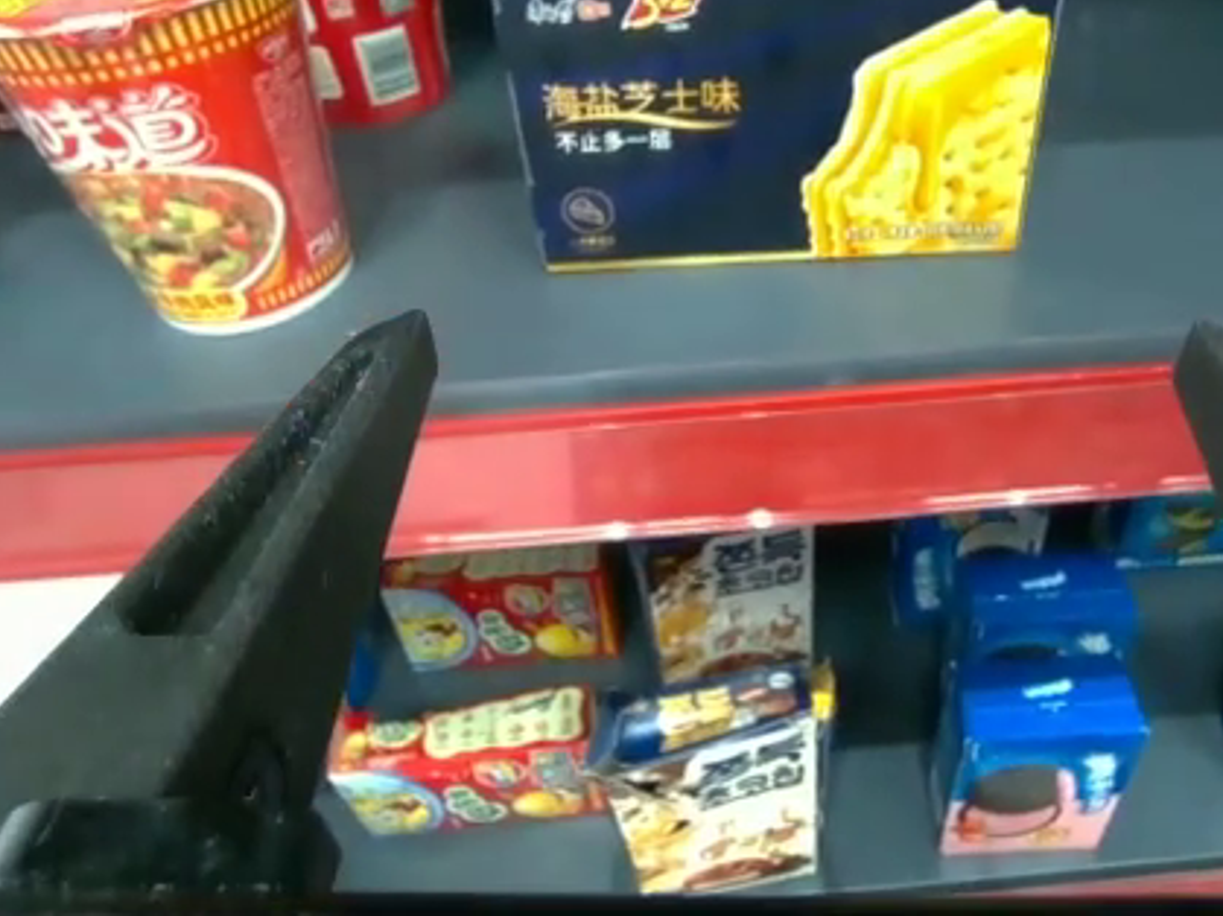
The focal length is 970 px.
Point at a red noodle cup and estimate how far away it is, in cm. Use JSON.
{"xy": [147, 115], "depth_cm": 25.5}
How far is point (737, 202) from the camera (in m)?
0.308
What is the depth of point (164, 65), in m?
0.248
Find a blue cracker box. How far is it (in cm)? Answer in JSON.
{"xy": [772, 83], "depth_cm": 28.2}
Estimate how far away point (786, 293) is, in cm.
31.0
